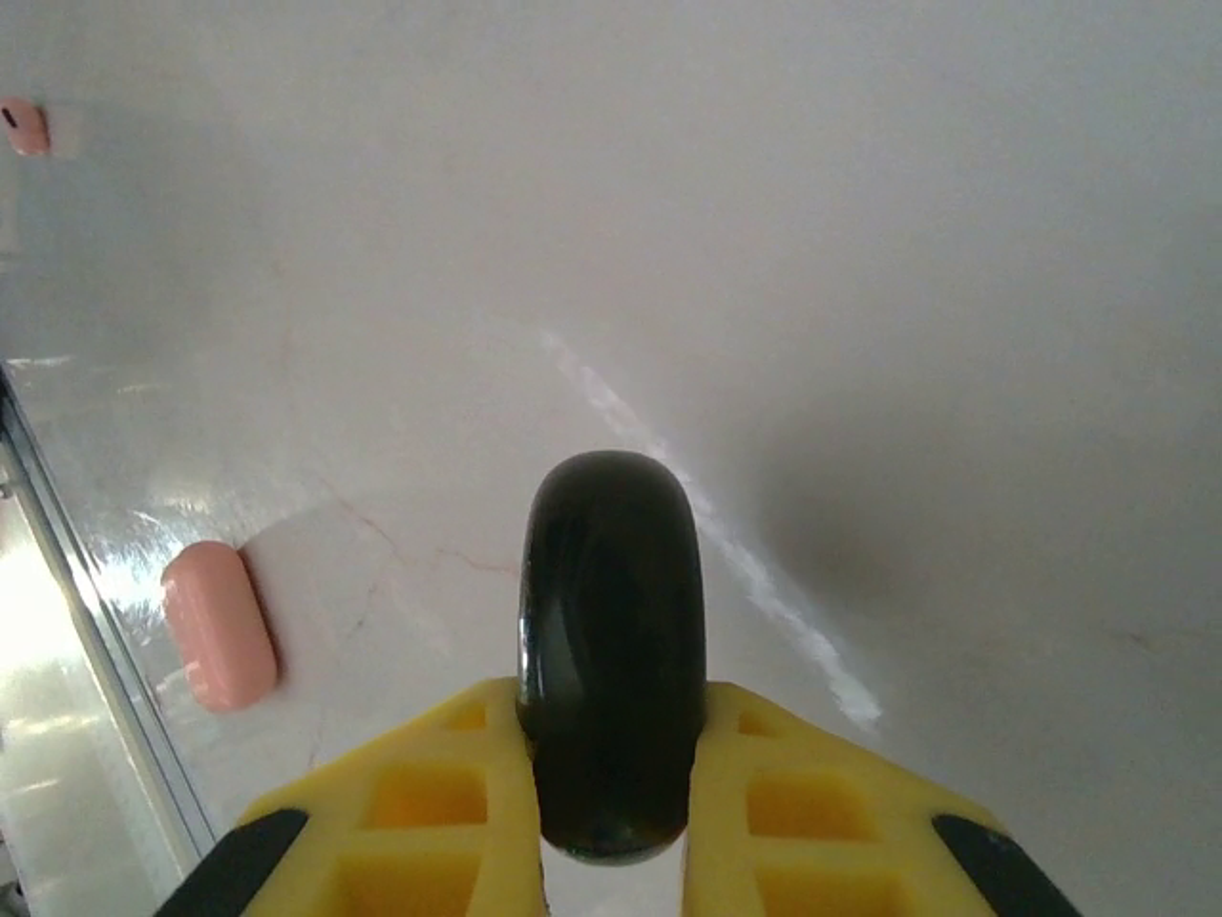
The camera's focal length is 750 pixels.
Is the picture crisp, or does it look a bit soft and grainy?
Somewhat soft and grainy
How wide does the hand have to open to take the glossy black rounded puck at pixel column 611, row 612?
0.020 m
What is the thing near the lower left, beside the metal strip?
A smooth pink rounded object
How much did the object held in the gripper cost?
I can't tell its price from the photo.
